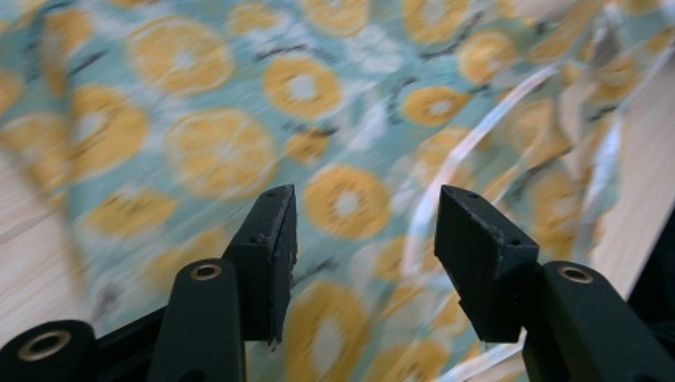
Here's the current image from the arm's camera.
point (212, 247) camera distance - 18 centimetres
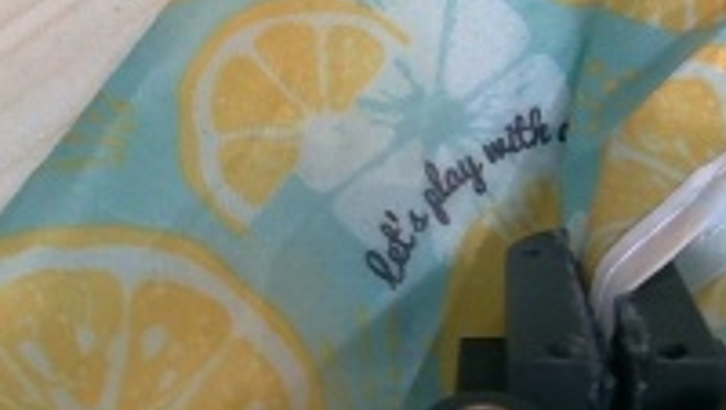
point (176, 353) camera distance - 11 centimetres
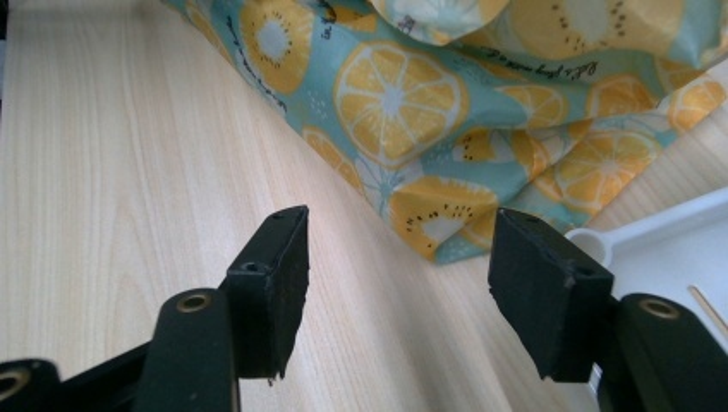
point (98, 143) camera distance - 22 centimetres
